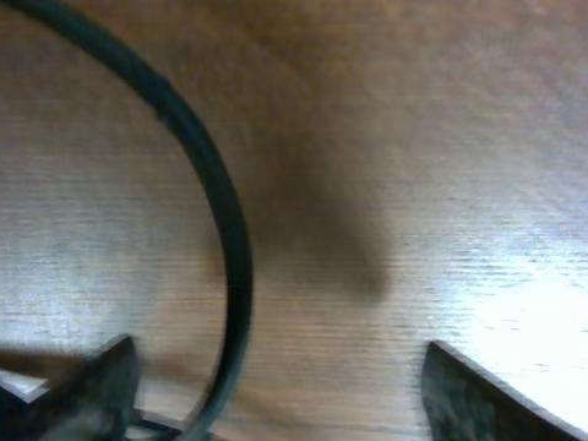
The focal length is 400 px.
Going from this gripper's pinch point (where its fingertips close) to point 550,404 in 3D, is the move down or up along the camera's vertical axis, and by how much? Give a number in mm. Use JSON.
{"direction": "down", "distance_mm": 21}

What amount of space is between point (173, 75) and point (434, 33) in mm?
59

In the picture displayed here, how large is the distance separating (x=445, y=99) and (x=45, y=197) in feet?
0.341

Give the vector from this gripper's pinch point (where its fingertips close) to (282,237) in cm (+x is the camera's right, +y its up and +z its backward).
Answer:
(0.0, 3.0, -1.0)

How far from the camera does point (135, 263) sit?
110 millimetres

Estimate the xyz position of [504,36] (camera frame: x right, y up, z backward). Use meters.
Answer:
(0.045, 0.039, -0.085)

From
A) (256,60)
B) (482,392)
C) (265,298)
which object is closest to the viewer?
(482,392)

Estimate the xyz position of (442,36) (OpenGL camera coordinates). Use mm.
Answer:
(32, 40, -86)

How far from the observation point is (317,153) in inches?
3.80

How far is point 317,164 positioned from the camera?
97mm

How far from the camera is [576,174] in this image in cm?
9.6

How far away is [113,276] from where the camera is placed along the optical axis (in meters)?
0.112

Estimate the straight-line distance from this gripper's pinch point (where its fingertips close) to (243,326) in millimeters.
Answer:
25

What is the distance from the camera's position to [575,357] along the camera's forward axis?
4.53 inches

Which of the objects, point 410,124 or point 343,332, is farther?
point 343,332

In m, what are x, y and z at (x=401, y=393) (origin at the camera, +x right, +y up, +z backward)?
(0.033, -0.053, -0.123)

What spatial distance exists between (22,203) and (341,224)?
0.282ft

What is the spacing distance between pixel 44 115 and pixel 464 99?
0.100 meters

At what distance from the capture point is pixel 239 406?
5.07 inches

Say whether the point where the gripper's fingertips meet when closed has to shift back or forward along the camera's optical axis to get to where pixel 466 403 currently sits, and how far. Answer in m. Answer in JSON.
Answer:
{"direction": "back", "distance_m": 0.024}

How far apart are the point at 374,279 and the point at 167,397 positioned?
0.258ft

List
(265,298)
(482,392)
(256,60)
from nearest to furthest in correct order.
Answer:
(482,392) < (256,60) < (265,298)

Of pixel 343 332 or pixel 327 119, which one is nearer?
pixel 327 119

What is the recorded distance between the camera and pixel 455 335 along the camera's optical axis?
0.374 ft

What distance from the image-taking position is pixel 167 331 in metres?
0.119
